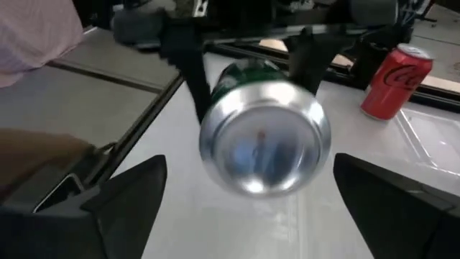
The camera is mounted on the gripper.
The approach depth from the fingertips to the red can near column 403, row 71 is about 275 millimeters.
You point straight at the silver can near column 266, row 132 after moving 6 millimeters right and 17 millimeters up.
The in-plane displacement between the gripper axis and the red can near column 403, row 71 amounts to 262 millimeters right and 13 millimeters up.
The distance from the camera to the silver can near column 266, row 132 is 107 millimeters.
